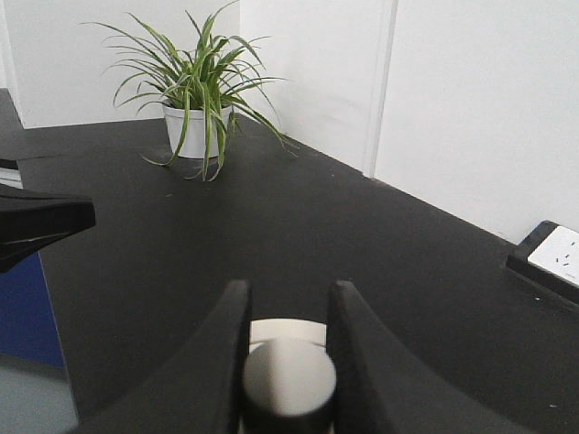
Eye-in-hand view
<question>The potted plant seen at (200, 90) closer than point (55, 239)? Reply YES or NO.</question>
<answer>NO.</answer>
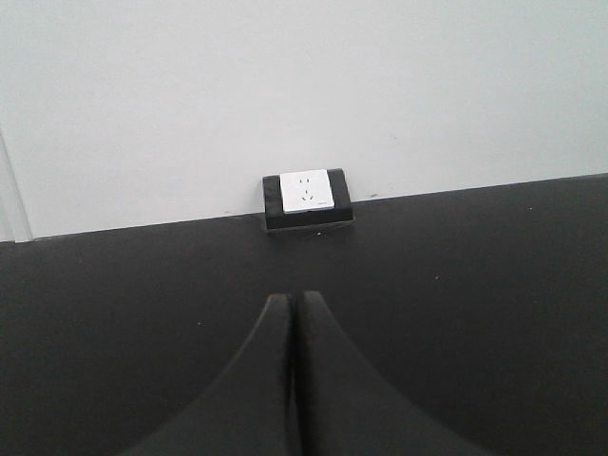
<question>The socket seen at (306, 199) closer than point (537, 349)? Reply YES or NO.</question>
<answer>NO.</answer>
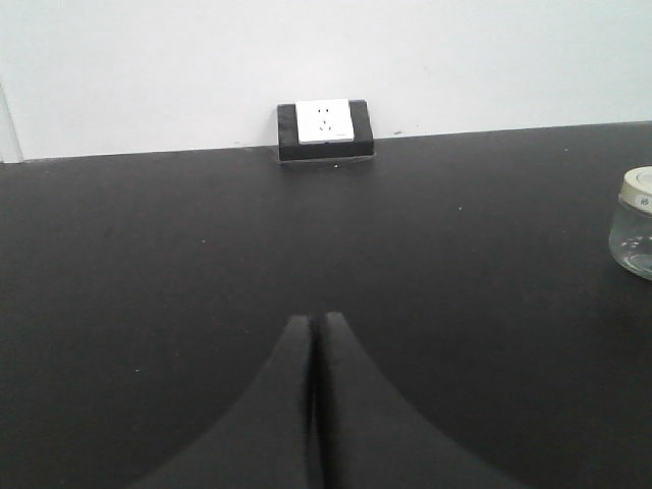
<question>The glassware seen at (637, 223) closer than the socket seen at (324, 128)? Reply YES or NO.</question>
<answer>YES.</answer>
